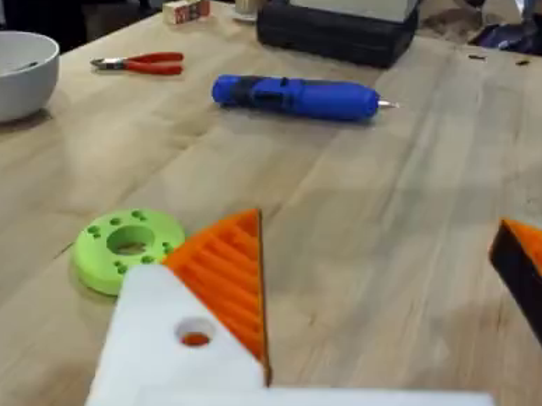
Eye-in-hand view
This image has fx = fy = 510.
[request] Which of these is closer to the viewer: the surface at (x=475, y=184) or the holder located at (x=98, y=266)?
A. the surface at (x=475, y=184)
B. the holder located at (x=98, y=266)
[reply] B
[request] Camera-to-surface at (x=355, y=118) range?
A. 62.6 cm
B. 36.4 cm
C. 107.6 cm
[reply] A
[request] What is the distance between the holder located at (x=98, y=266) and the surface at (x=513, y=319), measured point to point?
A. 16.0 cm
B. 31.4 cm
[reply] B
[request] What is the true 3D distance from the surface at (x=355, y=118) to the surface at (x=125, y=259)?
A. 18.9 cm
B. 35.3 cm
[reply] B
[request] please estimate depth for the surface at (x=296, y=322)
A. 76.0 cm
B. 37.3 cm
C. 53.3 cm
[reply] B
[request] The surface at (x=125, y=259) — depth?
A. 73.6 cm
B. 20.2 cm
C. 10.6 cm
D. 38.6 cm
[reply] D
